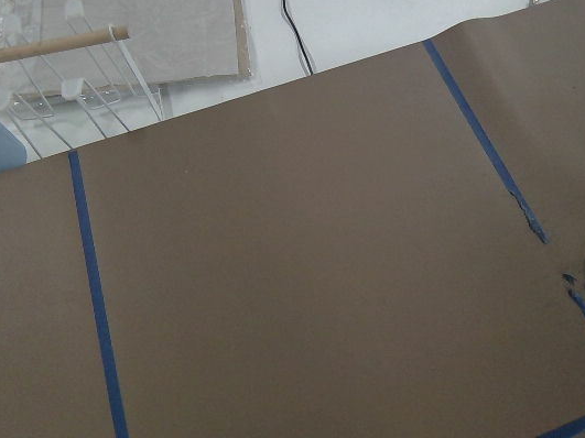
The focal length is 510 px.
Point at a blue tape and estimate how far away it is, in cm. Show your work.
Location: (444, 72)
Edges: (426, 41), (544, 242)
Size in the image = √((544 − 426)² + (242 − 41)²) = 233 px
Physical size ≈ 25.2 cm
Distance from the camera = focal length × physical size ÷ size in the image = 510 × 25.2 ÷ 233 = 55.2 cm
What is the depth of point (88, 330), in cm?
45.6
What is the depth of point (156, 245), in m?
0.488
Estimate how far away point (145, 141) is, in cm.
53.6
